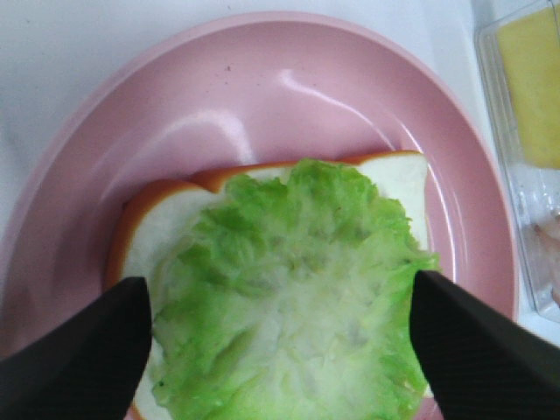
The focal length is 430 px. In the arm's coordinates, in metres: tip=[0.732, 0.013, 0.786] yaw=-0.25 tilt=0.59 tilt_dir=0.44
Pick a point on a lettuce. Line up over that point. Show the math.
Lettuce: pixel (289, 306)
Where the gripper would land: (238, 284)
Gap right in the picture ≈ 0.019 m
Gap up in the picture ≈ -0.010 m
Picture right, in the arm's axes = (cos(yaw), sin(yaw)) = (cos(-0.25), sin(-0.25)) = (0.969, -0.247)
Picture up, in the arm's axes = (-sin(yaw), cos(yaw)) = (0.247, 0.969)
Move = gap right * picture right + gap up * picture up = 0.019 * (0.969, -0.247) + (-0.010) * (0.247, 0.969) = (0.016, -0.014) m
New position = tip + move = (0.732, 0.013) + (0.016, -0.014) = (0.748, -0.001) m
Distance to move = sqrt(0.016^2 + (-0.014)^2) = 0.021 m
Lined up to begin with (within 0.02 m)? 0.021 >= 0.02, so no
